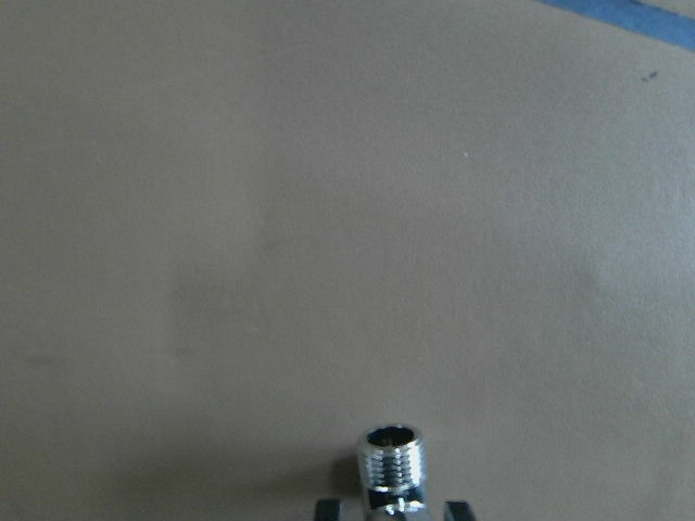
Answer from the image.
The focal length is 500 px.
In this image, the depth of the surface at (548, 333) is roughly 17.9 cm.
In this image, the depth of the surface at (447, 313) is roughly 17.7 cm.
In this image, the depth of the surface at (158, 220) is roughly 17.2 cm.
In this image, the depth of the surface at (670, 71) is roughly 17.1 cm.
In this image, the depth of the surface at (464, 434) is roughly 18.2 cm.
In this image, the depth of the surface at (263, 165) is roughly 17.1 cm.
